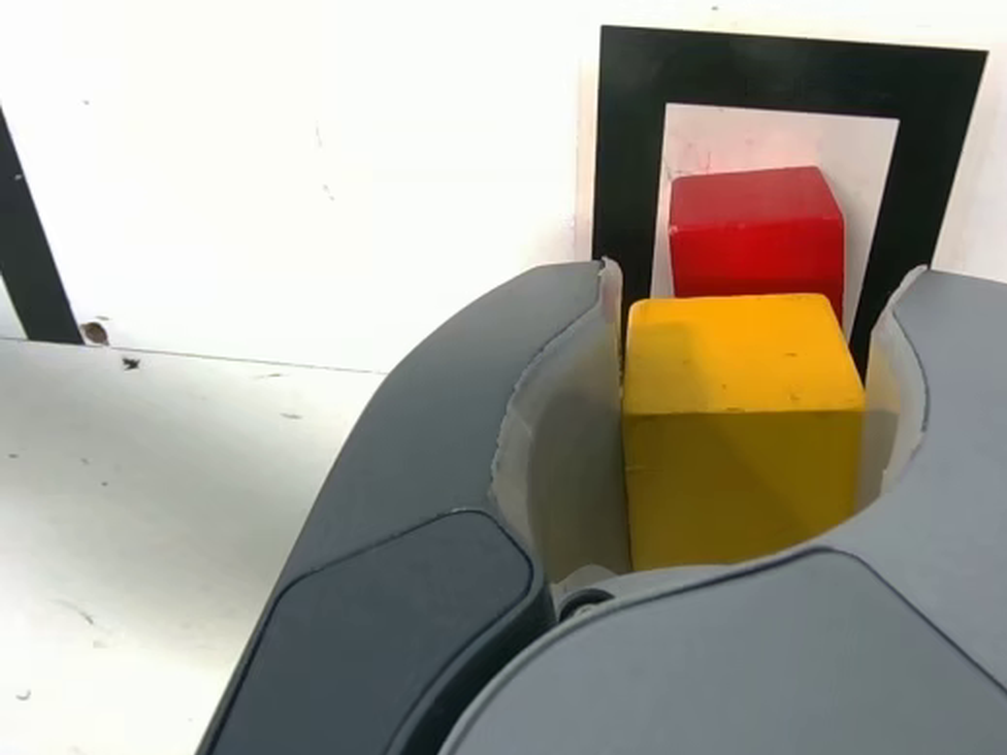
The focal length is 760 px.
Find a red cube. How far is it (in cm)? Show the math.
Location: (761, 231)
Endpoints: (670, 244), (843, 244)
Span in the image = 843 − 670 = 173 px
Real span ≈ 4.0 cm
Distance = focal length × real span ÷ span in the image = 760 × 4.0 ÷ 173 = 17.6 cm
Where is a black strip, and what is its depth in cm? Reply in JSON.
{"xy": [28, 268], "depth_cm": 23.8}
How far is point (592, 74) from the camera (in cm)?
19.7
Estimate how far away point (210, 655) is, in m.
0.326
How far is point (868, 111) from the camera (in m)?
0.196
